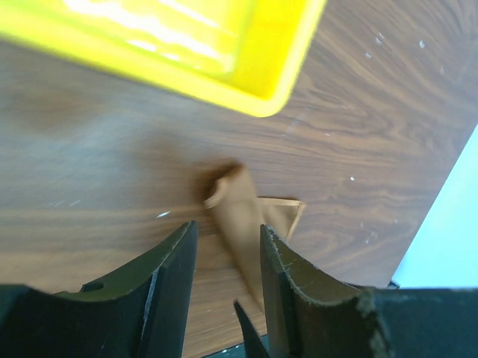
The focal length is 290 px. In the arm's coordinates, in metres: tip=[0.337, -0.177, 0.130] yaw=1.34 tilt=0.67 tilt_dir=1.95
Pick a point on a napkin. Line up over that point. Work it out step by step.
Napkin: pixel (240, 216)
Going straight down, the gripper lands at: (153, 155)
Error right in the image ≈ 0.076 m
Error up in the image ≈ -0.081 m
Image right, in the arm's axes = (cos(yaw), sin(yaw)) = (cos(1.34), sin(1.34)) = (0.229, 0.973)
Image up, in the arm's axes = (-sin(yaw), cos(yaw)) = (-0.973, 0.229)
Move = error right × image right + error up × image up = 0.076 × (0.229, 0.973) + (-0.081) × (-0.973, 0.229) = (0.096, 0.055) m
Goal = tip + move = (0.337, -0.177) + (0.096, 0.055) = (0.433, -0.122) m
Distance to move = √(0.096² + 0.055²) = 0.111 m
Lined up before moving (within 0.02 m)? 0.111 ≥ 0.02, so no
